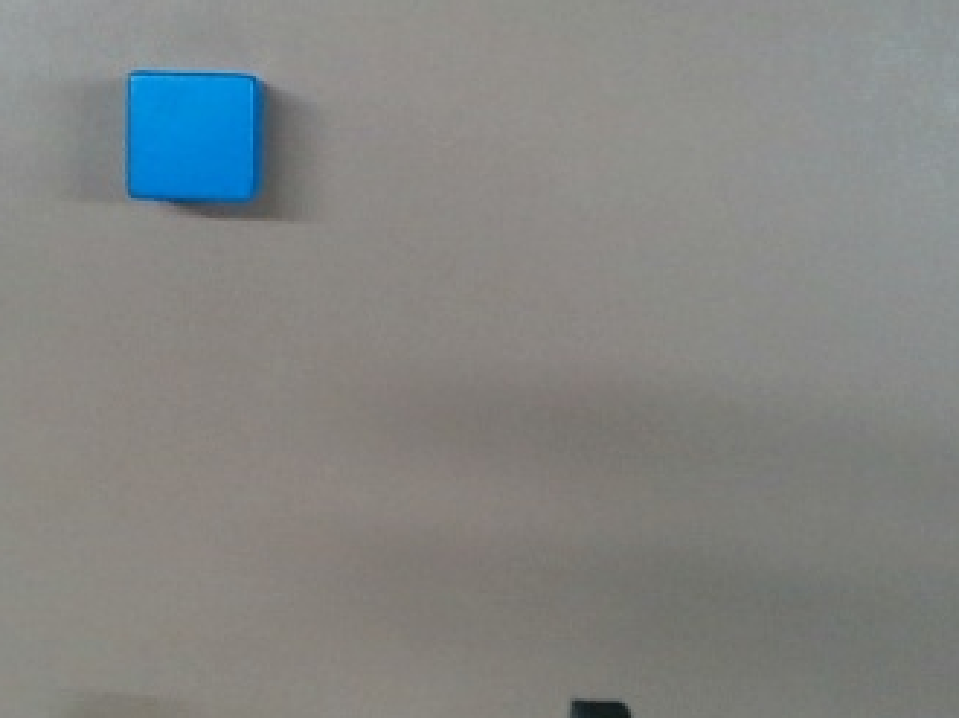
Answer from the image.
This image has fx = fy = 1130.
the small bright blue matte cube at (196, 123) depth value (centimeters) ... 43
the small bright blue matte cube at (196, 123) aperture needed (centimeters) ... 5
